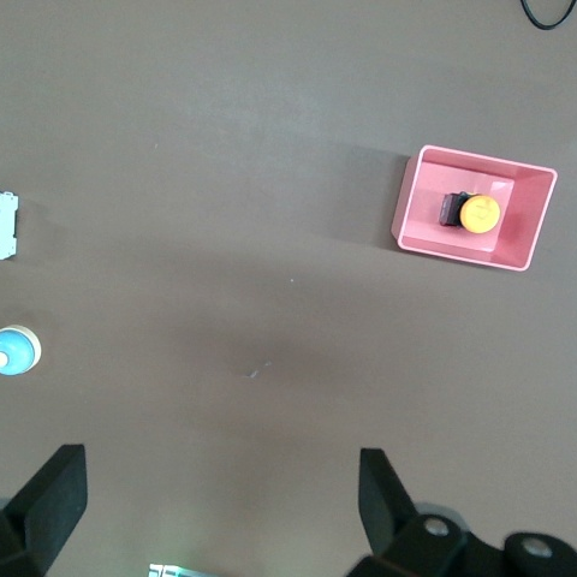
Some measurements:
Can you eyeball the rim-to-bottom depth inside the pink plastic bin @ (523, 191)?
7 centimetres
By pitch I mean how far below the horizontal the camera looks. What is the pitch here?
78°
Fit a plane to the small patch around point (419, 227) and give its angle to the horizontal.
1°
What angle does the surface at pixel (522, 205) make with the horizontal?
86°
